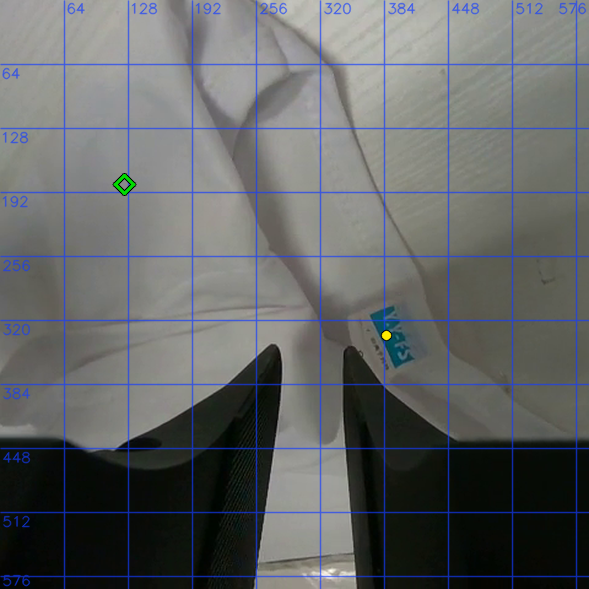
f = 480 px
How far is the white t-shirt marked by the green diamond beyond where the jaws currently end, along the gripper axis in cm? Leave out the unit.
5.4
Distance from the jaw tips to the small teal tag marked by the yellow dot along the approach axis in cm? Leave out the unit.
1.3
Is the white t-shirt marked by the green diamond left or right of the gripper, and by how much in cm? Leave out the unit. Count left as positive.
+6.9
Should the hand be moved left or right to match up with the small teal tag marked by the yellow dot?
right
